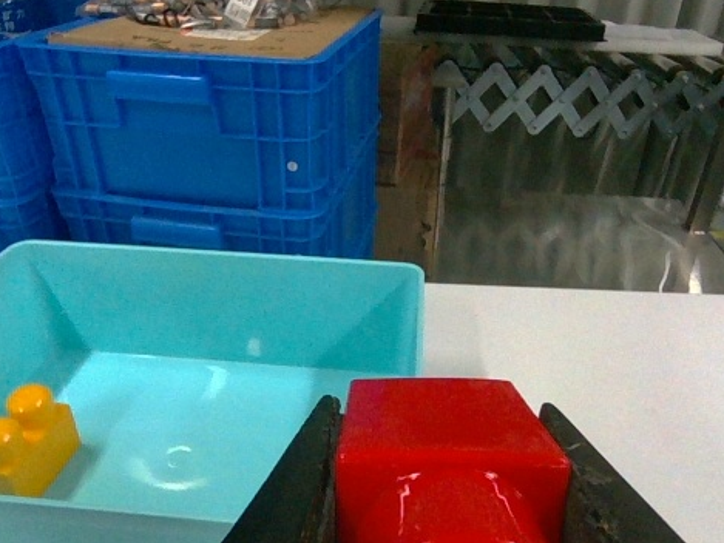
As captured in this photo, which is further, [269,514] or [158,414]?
[158,414]

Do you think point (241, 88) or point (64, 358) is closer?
point (64, 358)

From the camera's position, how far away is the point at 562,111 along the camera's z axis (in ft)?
4.838

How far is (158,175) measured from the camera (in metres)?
0.673

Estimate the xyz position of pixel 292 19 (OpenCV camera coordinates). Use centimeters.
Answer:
(-9.1, -33.1, 82.3)

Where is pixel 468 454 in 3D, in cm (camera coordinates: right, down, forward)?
(1.4, 2.4, 8.2)

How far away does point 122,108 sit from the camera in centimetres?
64.1

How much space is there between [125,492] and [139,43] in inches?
19.96

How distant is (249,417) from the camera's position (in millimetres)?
455

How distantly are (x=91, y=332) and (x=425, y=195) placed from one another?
2.254ft

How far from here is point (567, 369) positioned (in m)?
0.521

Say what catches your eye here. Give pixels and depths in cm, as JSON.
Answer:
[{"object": "red block", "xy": [453, 482], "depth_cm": 7.8}]

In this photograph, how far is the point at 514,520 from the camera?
71 millimetres

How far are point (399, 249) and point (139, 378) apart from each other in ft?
2.247

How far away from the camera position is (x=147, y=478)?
1.318ft

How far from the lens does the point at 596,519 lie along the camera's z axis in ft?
0.234

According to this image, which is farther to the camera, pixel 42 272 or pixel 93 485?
pixel 42 272

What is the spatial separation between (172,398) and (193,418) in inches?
1.17
